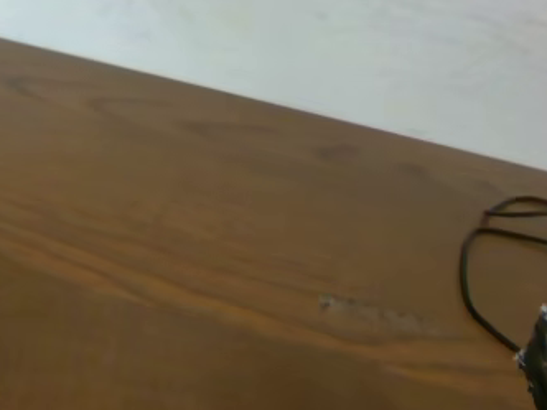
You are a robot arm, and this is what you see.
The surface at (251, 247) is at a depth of 38.9 centimeters.
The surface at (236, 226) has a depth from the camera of 40.8 centimeters.
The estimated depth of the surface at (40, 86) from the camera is 53.5 centimeters.
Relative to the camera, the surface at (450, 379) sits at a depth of 32.6 centimeters.
